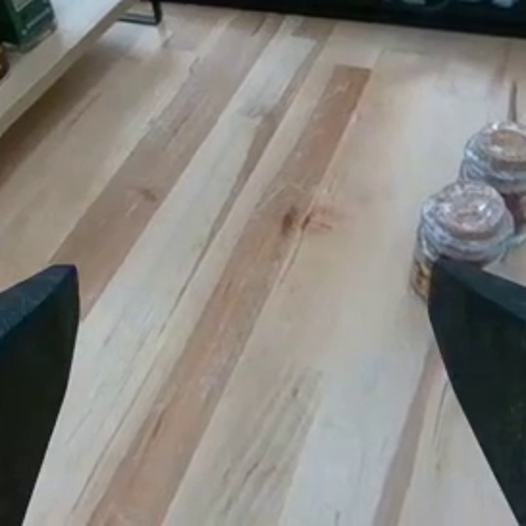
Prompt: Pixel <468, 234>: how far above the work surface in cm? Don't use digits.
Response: Six centimetres.

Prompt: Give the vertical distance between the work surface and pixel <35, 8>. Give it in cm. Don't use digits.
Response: Seven centimetres.

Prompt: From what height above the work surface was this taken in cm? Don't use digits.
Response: Twenty-eight centimetres.

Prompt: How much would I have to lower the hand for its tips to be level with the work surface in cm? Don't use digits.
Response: Nineteen centimetres.

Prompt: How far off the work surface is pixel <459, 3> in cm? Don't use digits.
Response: Two centimetres.

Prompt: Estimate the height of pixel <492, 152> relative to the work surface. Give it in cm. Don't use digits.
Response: Six centimetres.

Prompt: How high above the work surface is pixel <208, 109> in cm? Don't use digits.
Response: Zero centimetres.

